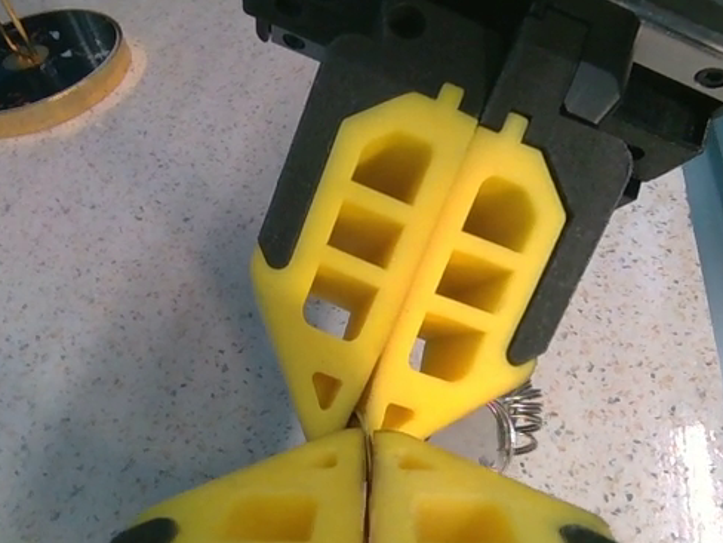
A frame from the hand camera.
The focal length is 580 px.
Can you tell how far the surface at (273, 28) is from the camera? Around 0.122 metres.
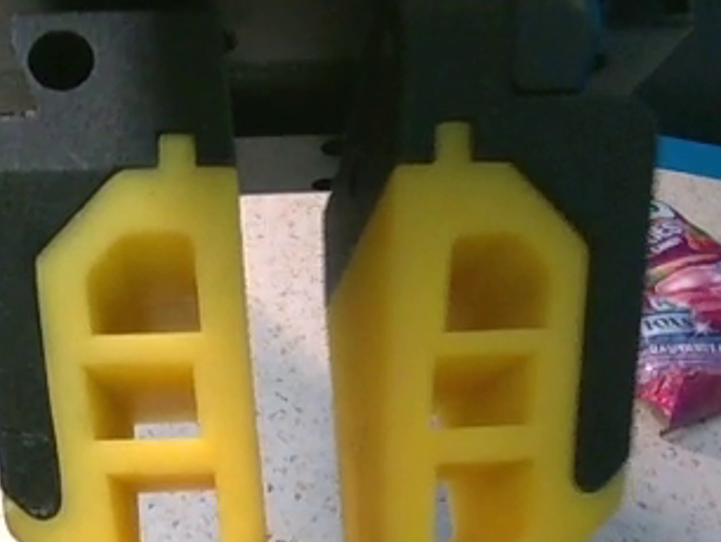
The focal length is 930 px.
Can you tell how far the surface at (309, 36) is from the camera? Around 0.105 metres.
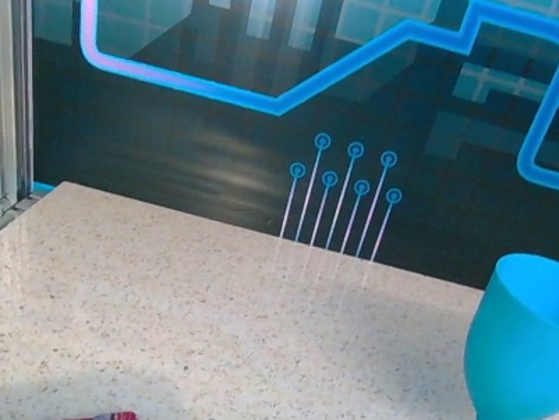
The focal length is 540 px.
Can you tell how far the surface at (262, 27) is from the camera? Around 0.556 metres.
